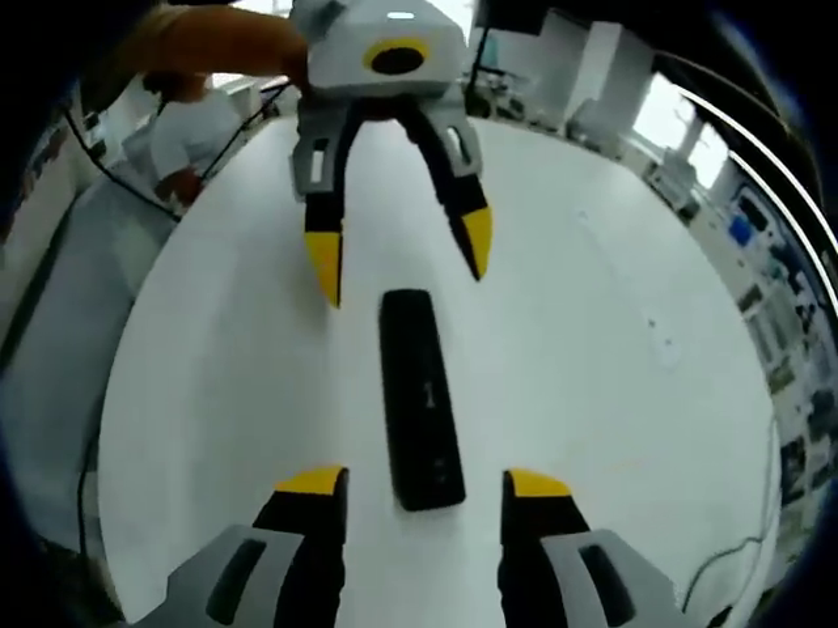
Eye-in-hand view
Quick check: width of the remote?
Answer:
4.0 cm
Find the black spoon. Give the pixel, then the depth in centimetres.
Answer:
I can't see the black spoon here.
